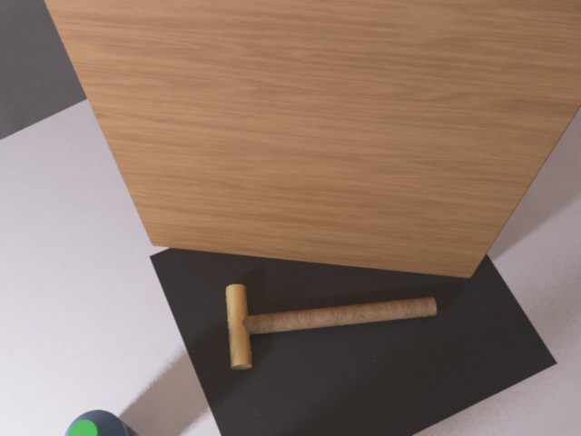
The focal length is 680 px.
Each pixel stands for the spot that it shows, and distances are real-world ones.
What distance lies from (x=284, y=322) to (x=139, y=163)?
0.288 metres

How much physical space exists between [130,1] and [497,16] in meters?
0.284

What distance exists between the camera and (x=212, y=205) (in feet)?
2.765

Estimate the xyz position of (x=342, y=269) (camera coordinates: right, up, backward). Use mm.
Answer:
(74, -72, -961)

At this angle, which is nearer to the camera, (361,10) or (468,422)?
(361,10)

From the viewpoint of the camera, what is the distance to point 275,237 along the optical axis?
2.972ft

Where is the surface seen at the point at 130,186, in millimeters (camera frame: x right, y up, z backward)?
(-193, 38, -822)

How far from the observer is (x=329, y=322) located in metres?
0.905

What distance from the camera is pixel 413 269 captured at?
3.116 ft

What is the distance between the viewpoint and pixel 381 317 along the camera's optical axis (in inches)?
35.78

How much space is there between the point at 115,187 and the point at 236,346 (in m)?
0.317

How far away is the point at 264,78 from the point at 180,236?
38.5 centimetres

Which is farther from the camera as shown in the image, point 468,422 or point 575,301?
point 575,301

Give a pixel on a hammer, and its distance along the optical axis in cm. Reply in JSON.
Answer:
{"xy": [308, 319], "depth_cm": 90.2}

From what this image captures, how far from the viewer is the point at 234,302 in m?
0.912

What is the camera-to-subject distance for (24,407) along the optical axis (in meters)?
0.876

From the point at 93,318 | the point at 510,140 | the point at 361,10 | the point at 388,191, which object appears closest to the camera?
the point at 361,10

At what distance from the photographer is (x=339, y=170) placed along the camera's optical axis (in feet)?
2.407
